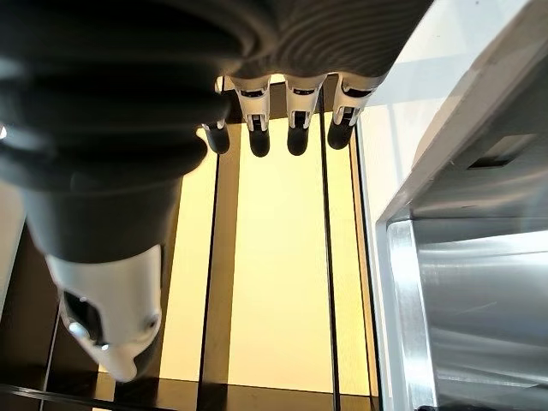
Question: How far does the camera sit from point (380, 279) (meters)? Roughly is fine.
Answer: The depth is 0.40 meters.

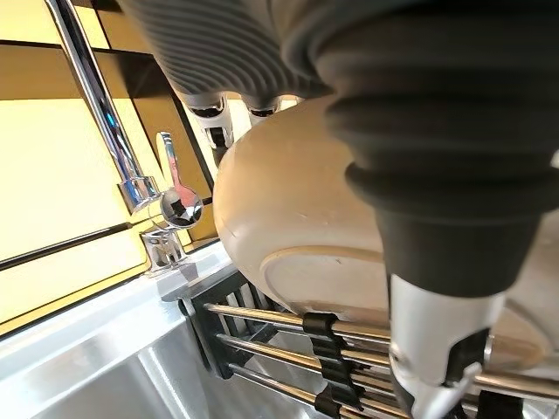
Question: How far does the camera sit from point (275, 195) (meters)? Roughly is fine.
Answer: The depth is 0.10 meters.

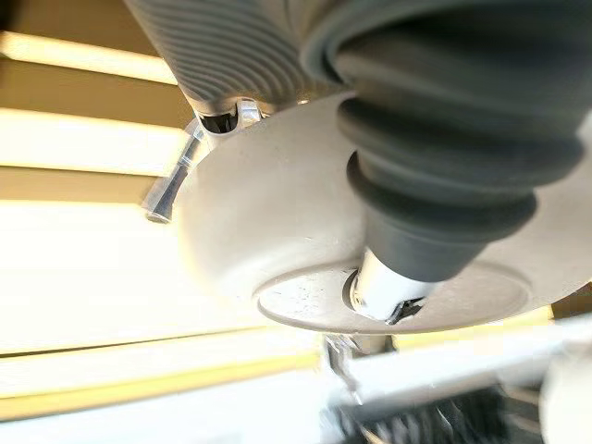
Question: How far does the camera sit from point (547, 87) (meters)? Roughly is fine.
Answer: The depth is 0.04 meters.

